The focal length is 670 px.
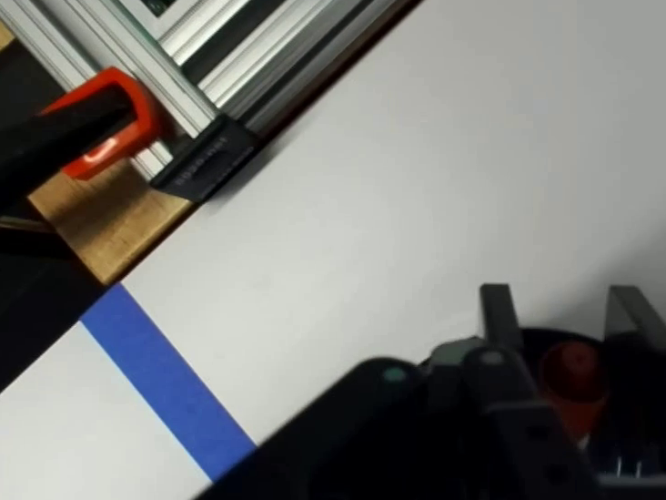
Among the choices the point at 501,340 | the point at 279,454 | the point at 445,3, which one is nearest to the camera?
the point at 279,454

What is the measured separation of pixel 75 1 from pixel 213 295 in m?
0.122

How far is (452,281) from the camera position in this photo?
0.267 m

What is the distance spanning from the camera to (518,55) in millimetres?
266

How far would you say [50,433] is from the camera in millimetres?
301

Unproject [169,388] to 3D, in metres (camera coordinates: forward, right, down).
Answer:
(0.291, -0.067, 0.058)

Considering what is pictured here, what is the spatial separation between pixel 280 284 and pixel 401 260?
0.168ft

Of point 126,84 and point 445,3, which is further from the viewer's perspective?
point 445,3

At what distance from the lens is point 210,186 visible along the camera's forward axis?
0.283 metres

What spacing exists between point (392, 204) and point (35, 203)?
15.4cm

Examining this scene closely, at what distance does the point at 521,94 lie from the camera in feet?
0.868

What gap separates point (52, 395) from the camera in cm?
30.2

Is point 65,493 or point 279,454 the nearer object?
point 279,454

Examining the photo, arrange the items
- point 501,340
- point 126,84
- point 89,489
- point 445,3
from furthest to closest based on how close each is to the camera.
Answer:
point 89,489
point 445,3
point 126,84
point 501,340

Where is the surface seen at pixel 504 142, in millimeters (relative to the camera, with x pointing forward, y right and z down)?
(265, 70, -44)

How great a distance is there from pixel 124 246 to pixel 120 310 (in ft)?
0.088

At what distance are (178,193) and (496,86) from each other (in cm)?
13.3

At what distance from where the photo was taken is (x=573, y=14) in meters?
0.261

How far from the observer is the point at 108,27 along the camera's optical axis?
265mm

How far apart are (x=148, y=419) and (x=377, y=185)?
0.446 ft

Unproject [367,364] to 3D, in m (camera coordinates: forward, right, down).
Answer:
(0.122, 0.006, 0.021)

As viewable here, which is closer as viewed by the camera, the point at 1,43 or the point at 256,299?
the point at 256,299

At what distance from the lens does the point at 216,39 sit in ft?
0.839
